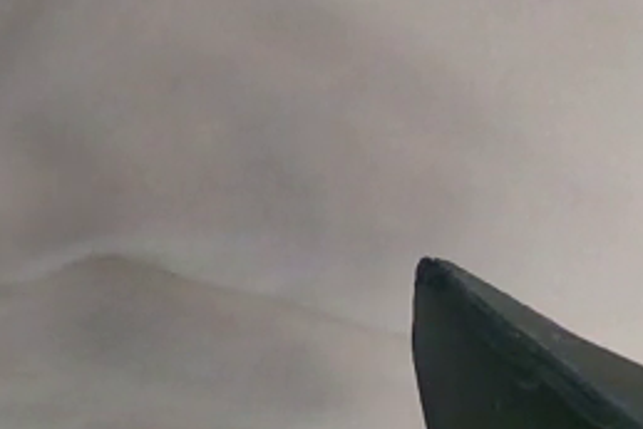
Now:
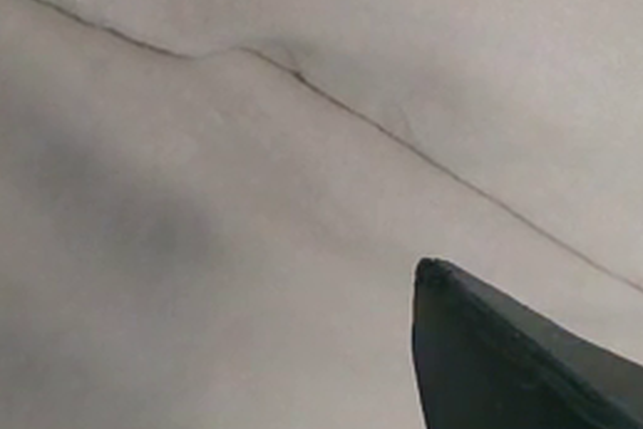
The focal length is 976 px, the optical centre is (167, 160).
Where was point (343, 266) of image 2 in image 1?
out of view
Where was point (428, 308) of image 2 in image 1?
on the gripper
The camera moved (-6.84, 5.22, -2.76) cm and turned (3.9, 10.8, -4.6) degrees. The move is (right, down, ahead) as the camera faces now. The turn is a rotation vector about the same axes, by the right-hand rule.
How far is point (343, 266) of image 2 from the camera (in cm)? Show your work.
In image 1: out of view, so can't triangulate
Depth by eye ≈ 24.7 cm
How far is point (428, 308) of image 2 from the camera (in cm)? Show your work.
In image 1: it moves with the camera, so can't triangulate
Depth by eye ≈ 14.0 cm
